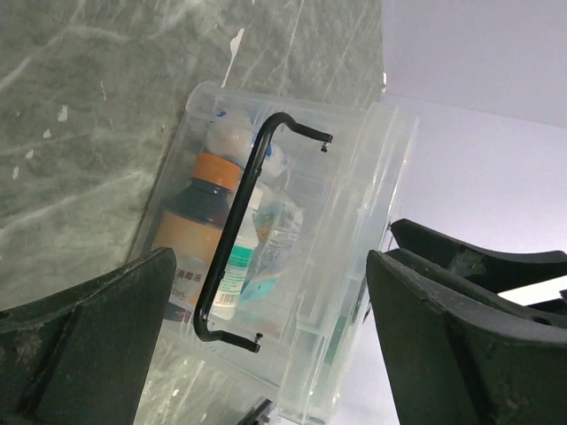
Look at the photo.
### distance camera the spot at pixel (66, 214)
[cm]
16.0 cm

### What's the distance to the spot at pixel (371, 235) from the camera position (cm)?
15.5 cm

### Depth estimate for the spot at pixel (446, 324), please. [cm]
7.8 cm

### Measure how far the spot at pixel (66, 214) and the spot at pixel (371, 235) are from each other. [cm]
14.1 cm

### Depth check: is the spot at pixel (252, 398) in front of the spot at pixel (495, 121) from the camera's point of view? Reply YES or NO.
YES

